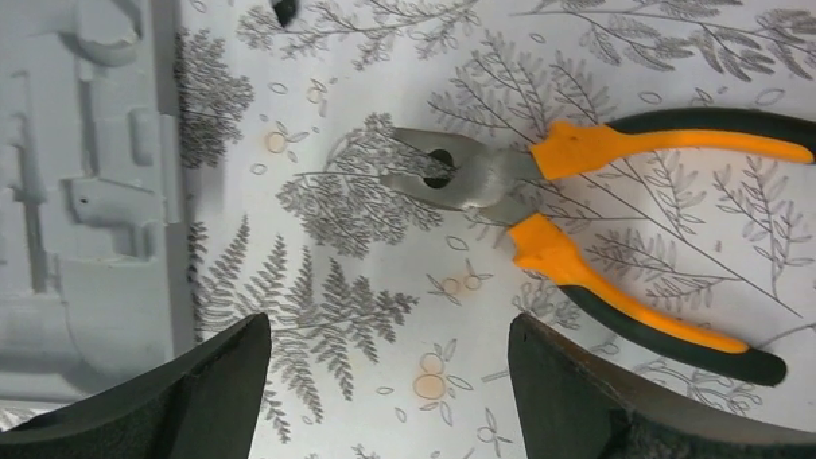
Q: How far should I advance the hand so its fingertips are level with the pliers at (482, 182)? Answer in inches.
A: 2.5
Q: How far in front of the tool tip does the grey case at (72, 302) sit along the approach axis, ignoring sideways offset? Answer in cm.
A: 6.1
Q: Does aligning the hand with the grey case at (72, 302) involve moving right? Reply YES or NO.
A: NO.
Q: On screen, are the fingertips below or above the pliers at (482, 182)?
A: Below.
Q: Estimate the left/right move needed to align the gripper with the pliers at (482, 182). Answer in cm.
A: right by 3.4
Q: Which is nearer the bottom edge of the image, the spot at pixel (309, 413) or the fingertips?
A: The spot at pixel (309, 413).
